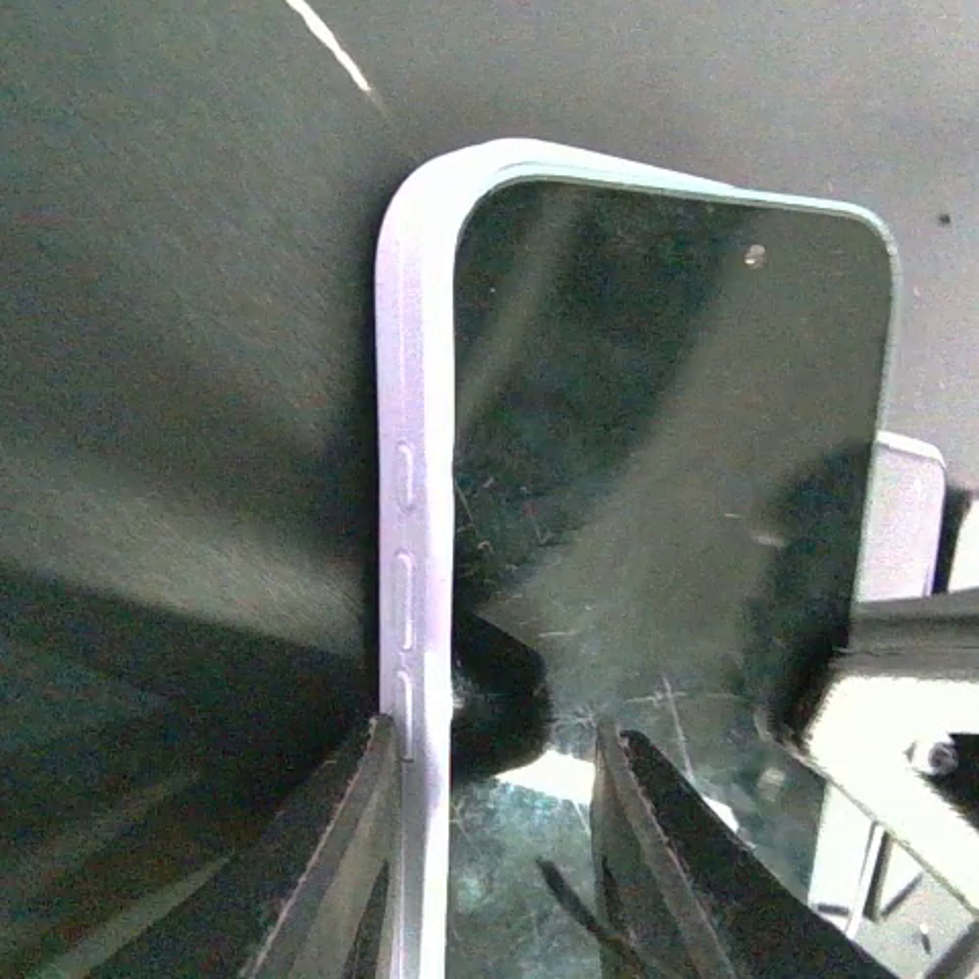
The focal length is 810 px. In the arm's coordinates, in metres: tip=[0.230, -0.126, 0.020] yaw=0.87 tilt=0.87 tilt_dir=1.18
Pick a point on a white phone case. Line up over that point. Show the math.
White phone case: at (429, 213)
Where the gripper would land: (488, 768)
Gap right in the picture ≈ -0.007 m
Gap up in the picture ≈ 0.064 m
Picture right, in the arm's axes = (cos(yaw), sin(yaw)) = (cos(0.87), sin(0.87)) = (0.645, 0.764)
Picture up, in the arm's axes = (-sin(yaw), cos(yaw)) = (-0.764, 0.645)
Move = gap right * picture right + gap up * picture up = -0.007 * (0.645, 0.764) + 0.064 * (-0.764, 0.645) = (-0.053, 0.036) m
Goal = tip + move = (0.230, -0.126) + (-0.053, 0.036) = (0.177, -0.090) m
Length of the move = sqrt((-0.053)^2 + 0.036^2) = 0.064 m
Lined up before moving (within 0.02 m)? 0.064 >= 0.02, so no
